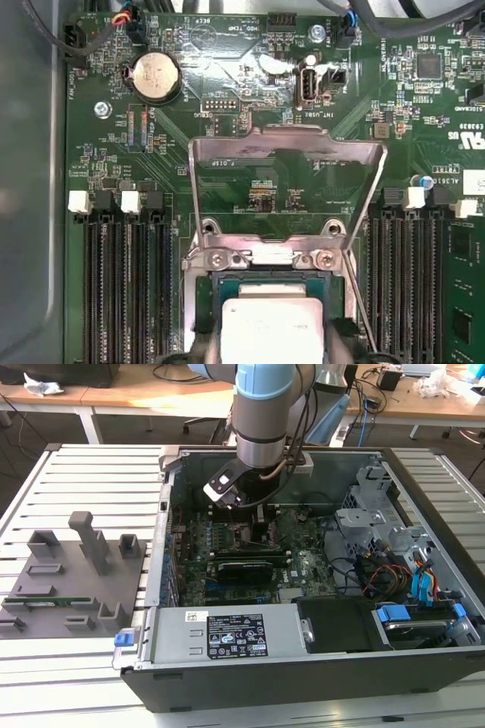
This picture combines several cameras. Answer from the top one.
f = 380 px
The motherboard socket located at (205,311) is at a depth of 16cm.
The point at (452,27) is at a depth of 17cm.
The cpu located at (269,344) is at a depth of 15cm.
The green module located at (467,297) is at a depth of 14cm.
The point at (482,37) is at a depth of 17cm.
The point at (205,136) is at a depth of 17cm.
